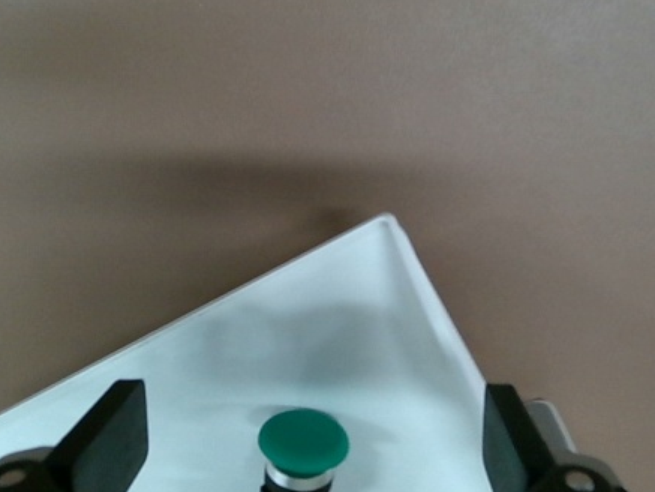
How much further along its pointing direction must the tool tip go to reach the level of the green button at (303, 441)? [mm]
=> 73 mm.
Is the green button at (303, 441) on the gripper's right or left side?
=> Left.
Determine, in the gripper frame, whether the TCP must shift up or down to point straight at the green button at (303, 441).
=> Down.
